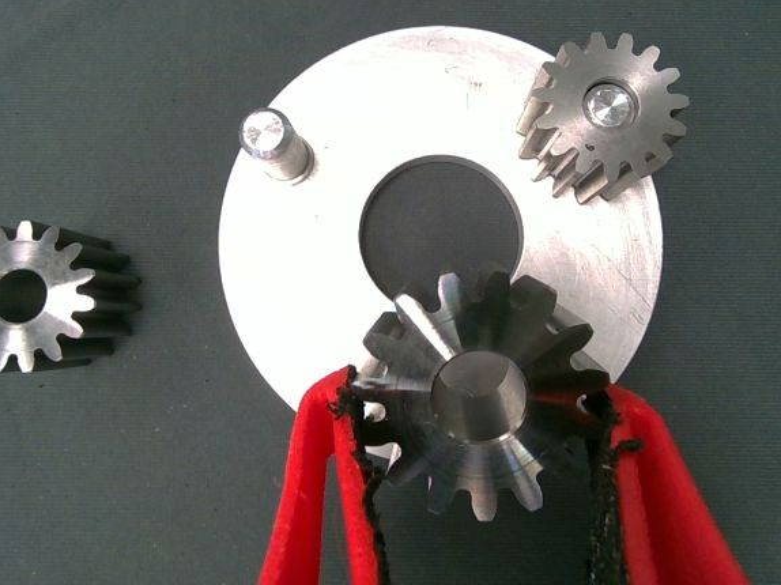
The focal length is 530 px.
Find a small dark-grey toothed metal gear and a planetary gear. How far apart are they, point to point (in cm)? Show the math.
Small dark-grey toothed metal gear: pixel (597, 125), depth ≈ 13.9 cm
Planetary gear: pixel (53, 302), depth ≈ 14.2 cm
Difference in the image plane ≈ 15.3 cm
Depth difference = 14.2 - 13.9 = 0.3 cm
Straight-line distance = √(difference in the image plane² + depth difference²) = √(15.3² + 0.3²) = 15.3 cm
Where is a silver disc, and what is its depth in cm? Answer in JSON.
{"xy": [441, 89], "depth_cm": 16.7}
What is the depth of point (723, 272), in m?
0.170
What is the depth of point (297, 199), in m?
0.164
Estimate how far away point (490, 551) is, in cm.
15.9
